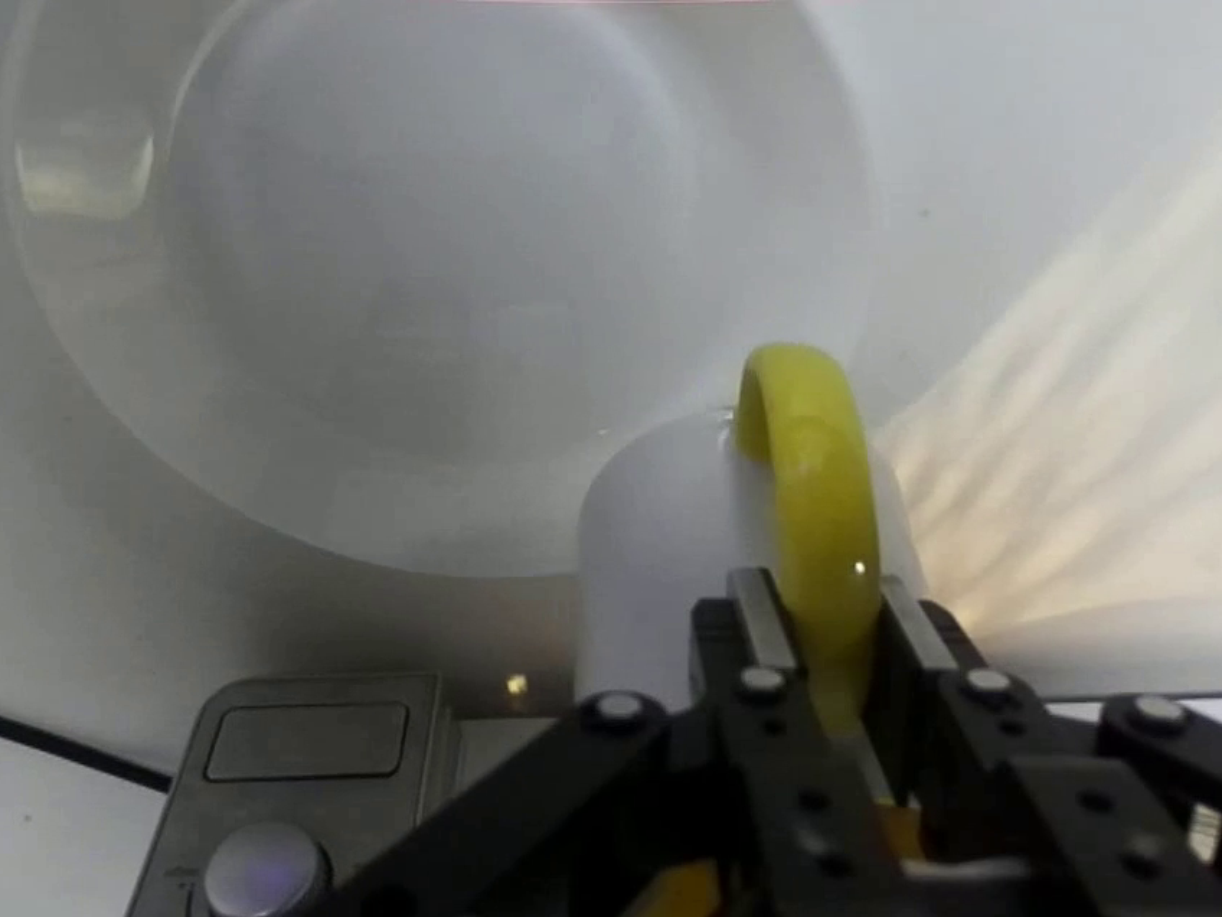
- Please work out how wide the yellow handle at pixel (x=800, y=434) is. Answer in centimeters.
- approximately 1.6 cm
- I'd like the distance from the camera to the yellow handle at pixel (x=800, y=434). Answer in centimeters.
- approximately 15.8 cm
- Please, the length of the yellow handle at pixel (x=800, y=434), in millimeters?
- approximately 61 mm
